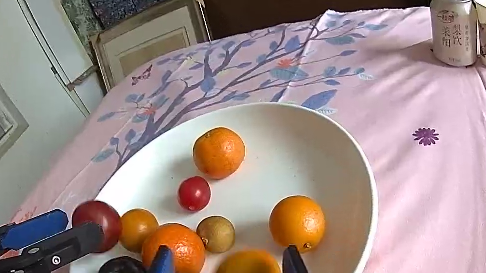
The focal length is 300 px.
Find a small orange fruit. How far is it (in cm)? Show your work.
Position in the image: (185, 244)
Endpoints: (146, 238), (203, 263)
Size in the image = √((203 − 146)² + (263 − 238)²) = 62 px
Physical size ≈ 4.2 cm
Distance = focal length × physical size ÷ size in the image = 300 × 4.2 ÷ 62 = 20.3 cm
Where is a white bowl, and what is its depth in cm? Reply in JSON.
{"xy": [298, 151], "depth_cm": 25.4}
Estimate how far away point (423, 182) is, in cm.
19.9
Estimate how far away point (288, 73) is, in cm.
39.8
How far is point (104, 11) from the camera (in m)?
1.319
